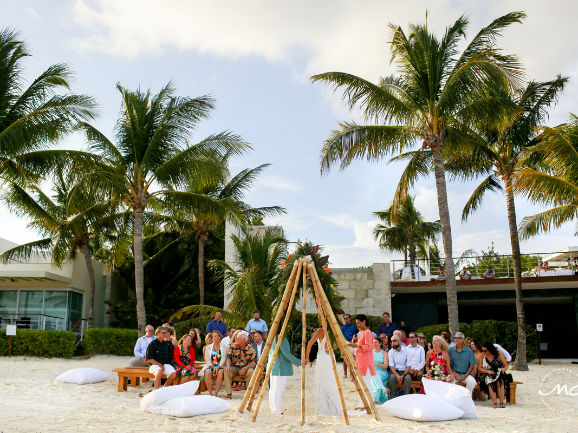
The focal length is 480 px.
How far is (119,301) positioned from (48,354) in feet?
24.8

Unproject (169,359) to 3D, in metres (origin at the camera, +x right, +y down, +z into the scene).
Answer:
(-2.16, 2.59, 8.73)

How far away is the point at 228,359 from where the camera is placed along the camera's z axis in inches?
338

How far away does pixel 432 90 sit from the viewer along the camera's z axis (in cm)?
1162

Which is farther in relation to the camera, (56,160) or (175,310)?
(175,310)

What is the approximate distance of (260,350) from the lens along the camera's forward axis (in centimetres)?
925

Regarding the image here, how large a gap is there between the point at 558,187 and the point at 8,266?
17636 mm

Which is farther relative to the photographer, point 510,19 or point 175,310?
point 175,310

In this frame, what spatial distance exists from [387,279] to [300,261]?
1016 centimetres

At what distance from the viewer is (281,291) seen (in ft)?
27.3

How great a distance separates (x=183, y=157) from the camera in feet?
42.7

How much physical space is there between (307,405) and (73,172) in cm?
919

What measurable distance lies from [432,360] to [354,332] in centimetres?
266

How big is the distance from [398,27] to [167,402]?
10.1 meters

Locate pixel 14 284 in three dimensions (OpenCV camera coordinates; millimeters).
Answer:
(-10714, 2658, 18785)

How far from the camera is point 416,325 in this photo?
18.2 m

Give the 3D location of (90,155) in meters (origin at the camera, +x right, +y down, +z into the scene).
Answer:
(-5.21, -1.61, 12.62)

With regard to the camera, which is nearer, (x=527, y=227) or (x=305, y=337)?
(x=305, y=337)

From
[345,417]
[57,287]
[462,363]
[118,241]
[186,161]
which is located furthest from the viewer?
[57,287]

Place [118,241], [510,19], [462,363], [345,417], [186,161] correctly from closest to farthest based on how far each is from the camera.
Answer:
[345,417] < [462,363] < [510,19] < [186,161] < [118,241]

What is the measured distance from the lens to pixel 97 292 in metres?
21.5

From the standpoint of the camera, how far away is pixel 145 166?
13131 millimetres

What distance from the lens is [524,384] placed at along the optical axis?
10528 mm
